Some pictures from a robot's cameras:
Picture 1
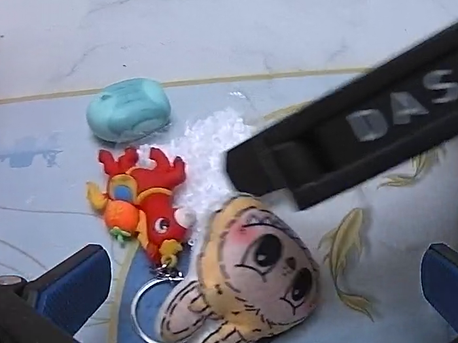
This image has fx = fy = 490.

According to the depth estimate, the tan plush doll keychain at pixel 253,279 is 15 cm from the camera.
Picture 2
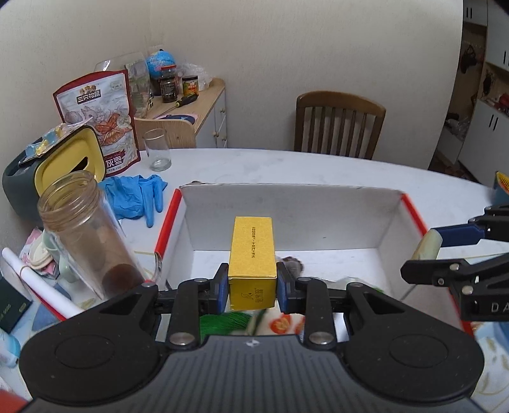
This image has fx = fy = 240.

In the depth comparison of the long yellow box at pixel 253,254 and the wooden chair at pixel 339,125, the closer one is the long yellow box.
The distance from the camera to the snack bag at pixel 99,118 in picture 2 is 39 cm.
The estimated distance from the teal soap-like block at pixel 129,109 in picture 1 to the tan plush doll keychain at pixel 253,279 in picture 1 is 10 cm.
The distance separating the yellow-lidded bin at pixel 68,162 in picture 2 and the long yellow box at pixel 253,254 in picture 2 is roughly 38 cm.
